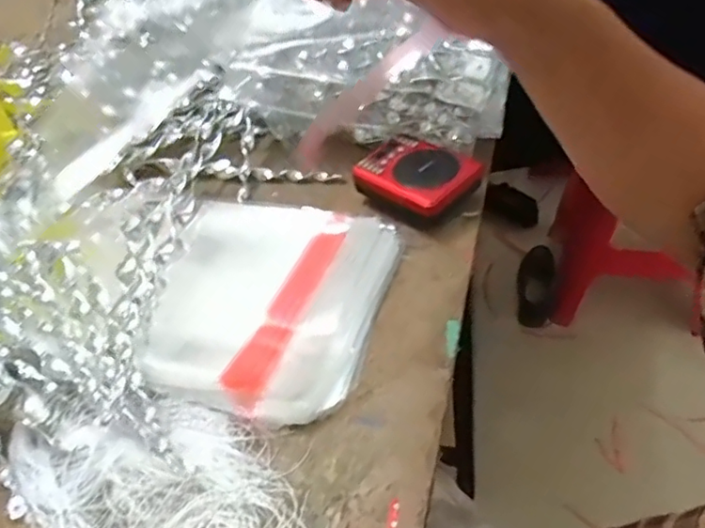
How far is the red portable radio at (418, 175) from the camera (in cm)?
63.5
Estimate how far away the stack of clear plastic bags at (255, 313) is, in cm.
56.3
